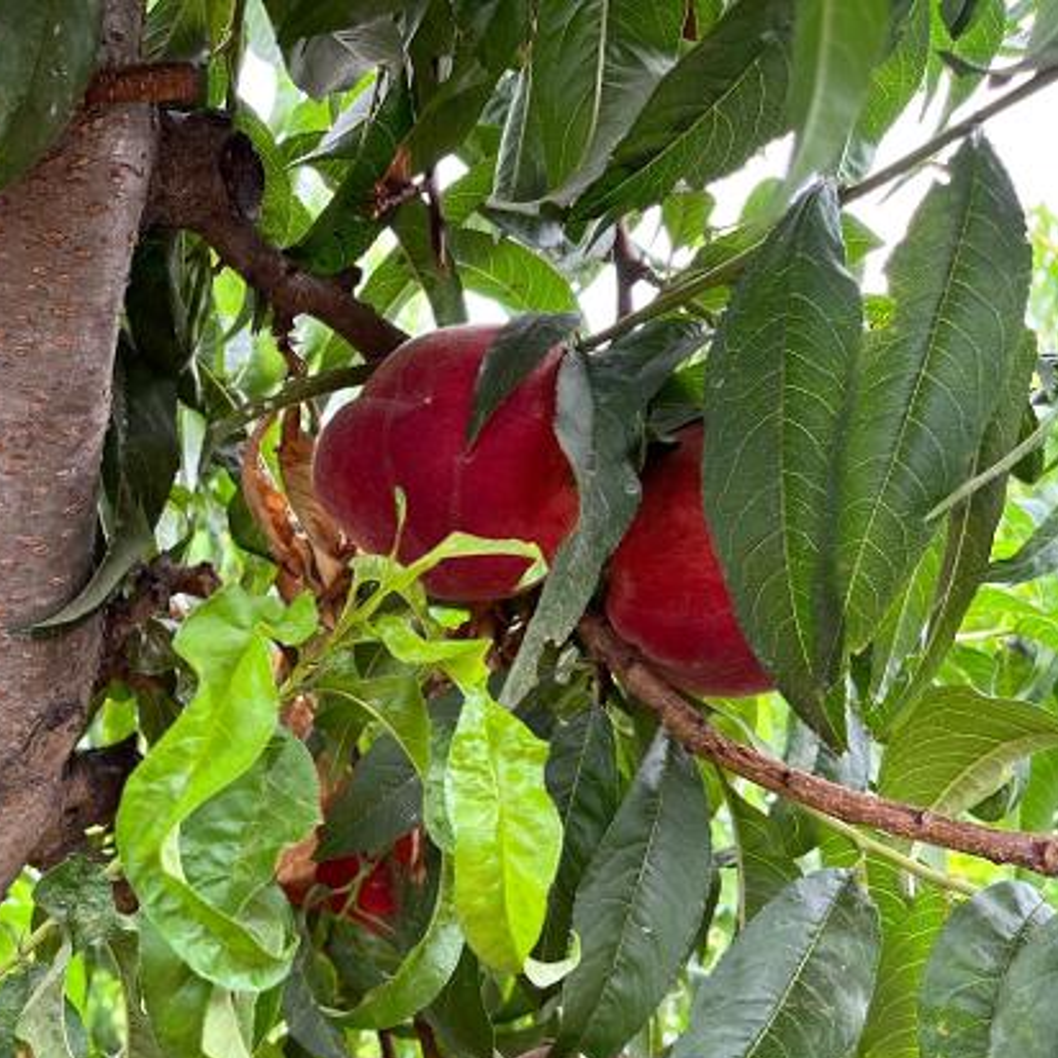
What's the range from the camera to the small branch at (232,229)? Relative to the camera, the small branch at (232,229) sits at a depth of 29.8 inches.
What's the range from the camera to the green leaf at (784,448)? Relative to the camera, the green leaf at (784,448) sits at a depth of 25.2 inches.
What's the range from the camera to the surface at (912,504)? Relative to the camera, the surface at (912,504) sits at a depth of 24.8 inches.
